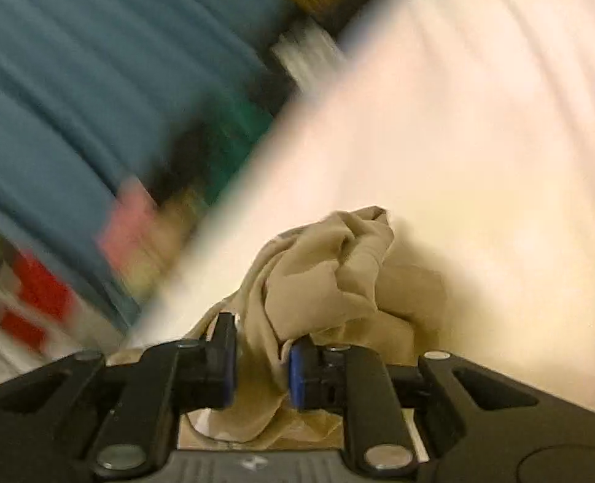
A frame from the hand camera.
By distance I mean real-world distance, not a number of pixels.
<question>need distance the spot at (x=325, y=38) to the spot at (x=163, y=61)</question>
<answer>around 0.56 metres</answer>
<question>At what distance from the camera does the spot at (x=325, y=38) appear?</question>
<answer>around 1.22 metres</answer>
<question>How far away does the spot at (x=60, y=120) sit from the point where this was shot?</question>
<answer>around 1.30 metres</answer>
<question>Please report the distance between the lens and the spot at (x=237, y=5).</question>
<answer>around 1.45 metres</answer>
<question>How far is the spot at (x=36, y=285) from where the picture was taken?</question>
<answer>around 1.09 metres</answer>
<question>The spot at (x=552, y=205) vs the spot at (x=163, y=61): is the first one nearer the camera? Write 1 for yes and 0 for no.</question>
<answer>1</answer>
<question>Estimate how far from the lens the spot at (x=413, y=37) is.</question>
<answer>around 0.38 metres</answer>
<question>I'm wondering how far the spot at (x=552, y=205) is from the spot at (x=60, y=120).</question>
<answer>around 1.46 metres</answer>
